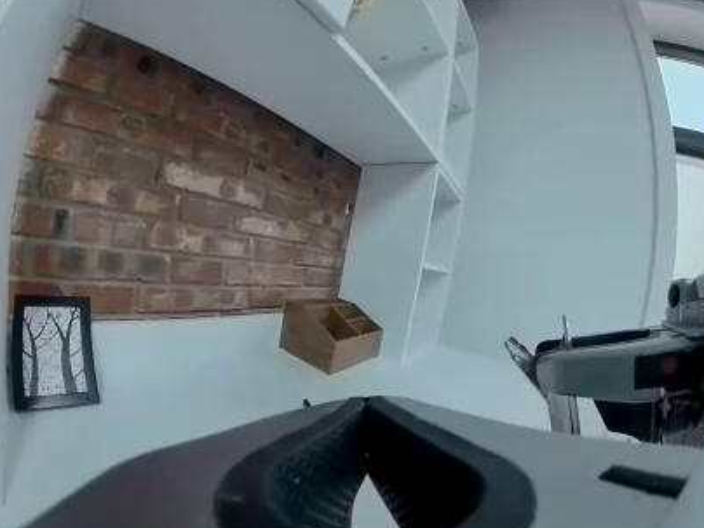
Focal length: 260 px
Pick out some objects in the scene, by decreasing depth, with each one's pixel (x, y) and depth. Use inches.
1. white shelf cabinet: [403, 237], 25.5 in
2. wooden desk organizer: [330, 337], 20.0 in

